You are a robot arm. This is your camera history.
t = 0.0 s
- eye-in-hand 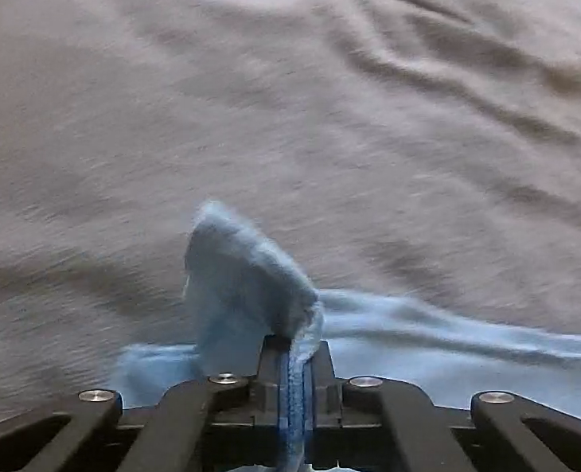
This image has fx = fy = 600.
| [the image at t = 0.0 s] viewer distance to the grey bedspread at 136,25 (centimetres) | 29.9 |
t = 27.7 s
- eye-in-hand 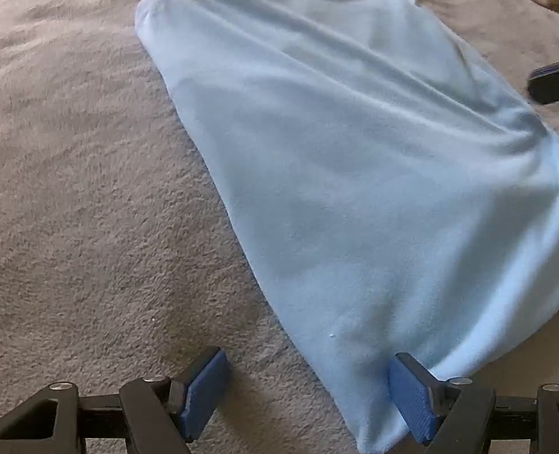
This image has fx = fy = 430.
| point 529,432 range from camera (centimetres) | 7.9 |
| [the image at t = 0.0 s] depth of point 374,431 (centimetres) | 10.1 |
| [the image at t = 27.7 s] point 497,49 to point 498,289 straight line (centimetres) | 25.6 |
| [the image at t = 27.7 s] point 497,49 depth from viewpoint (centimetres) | 31.5 |
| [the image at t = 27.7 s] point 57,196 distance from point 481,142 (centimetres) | 22.1 |
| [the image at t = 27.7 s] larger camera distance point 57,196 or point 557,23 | point 557,23 |
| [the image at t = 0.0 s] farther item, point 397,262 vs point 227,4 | point 227,4 |
